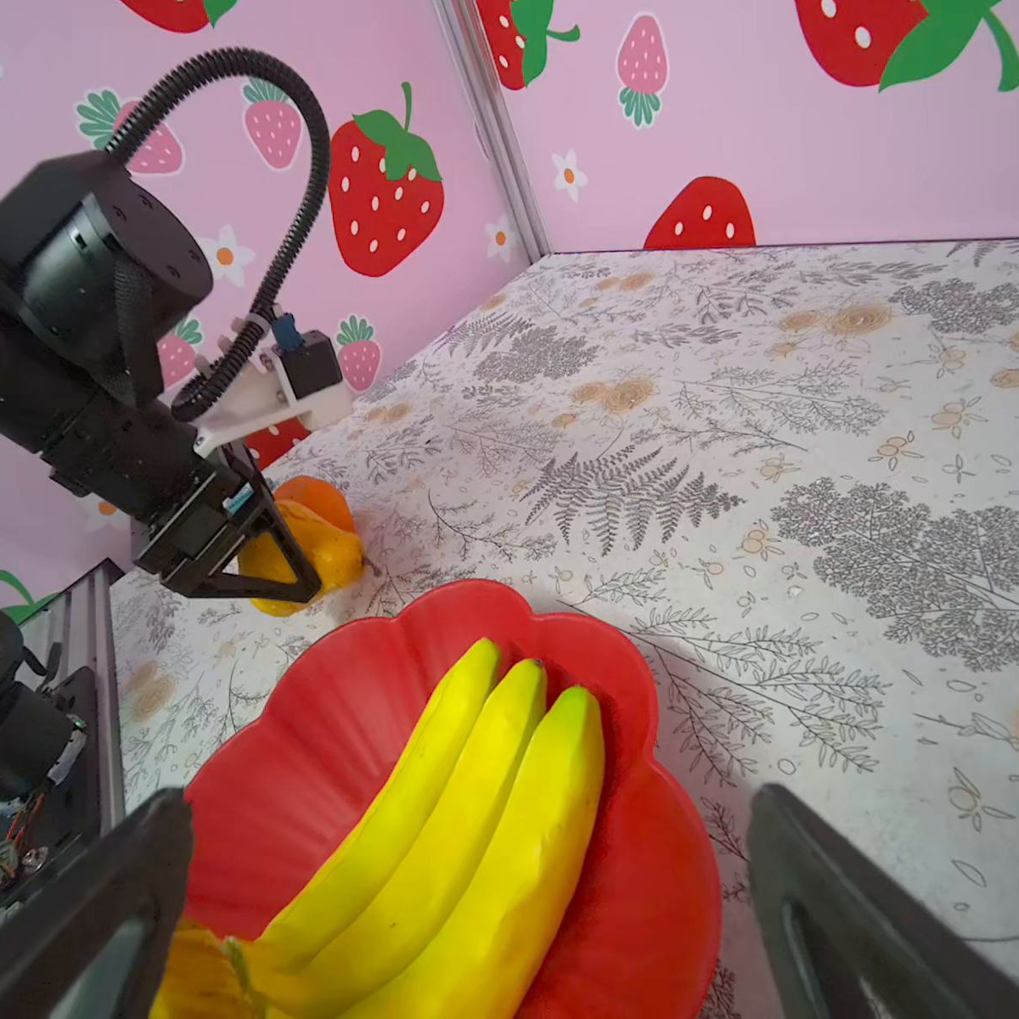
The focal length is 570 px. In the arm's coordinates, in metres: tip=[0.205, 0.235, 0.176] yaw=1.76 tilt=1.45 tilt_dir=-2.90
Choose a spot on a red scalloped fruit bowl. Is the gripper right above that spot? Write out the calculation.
Red scalloped fruit bowl: pixel (278, 794)
Where the gripper would land: below the picture
Gap right in the picture ≈ -0.166 m
Gap up in the picture ≈ 0.116 m
Picture right, in the arm's axes = (cos(yaw), sin(yaw)) = (cos(1.76), sin(1.76)) = (-0.188, 0.982)
Picture up, in the arm's axes = (-sin(yaw), cos(yaw)) = (-0.982, -0.188)
Move = gap right × picture right + gap up × picture up = -0.166 × (-0.188, 0.982) + 0.116 × (-0.982, -0.188) = (-0.083, -0.185) m
Goal = tip + move = (0.205, 0.235) + (-0.083, -0.185) = (0.122, 0.050) m
Length of the move = √((-0.083)² + (-0.185)²) = 0.203 m
Lined up (within 0.02 m)? 0.203 ≥ 0.02, so no
